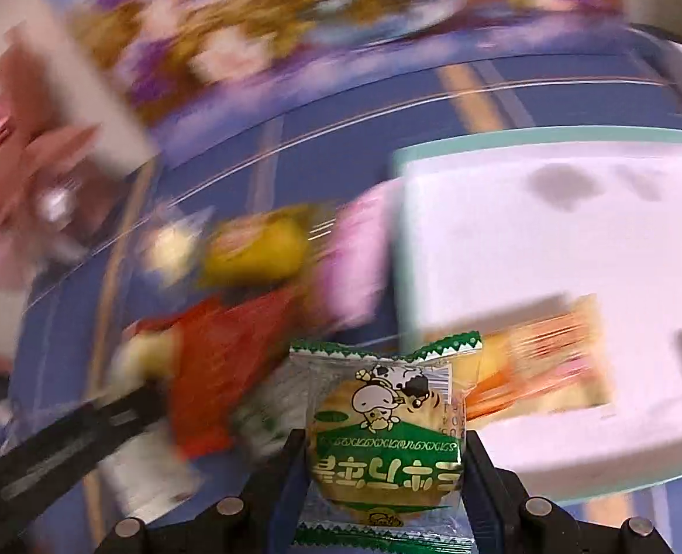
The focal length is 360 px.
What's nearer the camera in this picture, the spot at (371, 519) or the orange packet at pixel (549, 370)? The spot at (371, 519).
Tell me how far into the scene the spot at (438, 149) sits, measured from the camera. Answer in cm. 23.9 centimetres.
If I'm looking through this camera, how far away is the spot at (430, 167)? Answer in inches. 9.8 inches.
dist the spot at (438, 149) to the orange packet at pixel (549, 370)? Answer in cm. 17.0 centimetres.
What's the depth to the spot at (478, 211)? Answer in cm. 23.0 centimetres.
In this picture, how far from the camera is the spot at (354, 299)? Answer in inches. 7.5 inches.
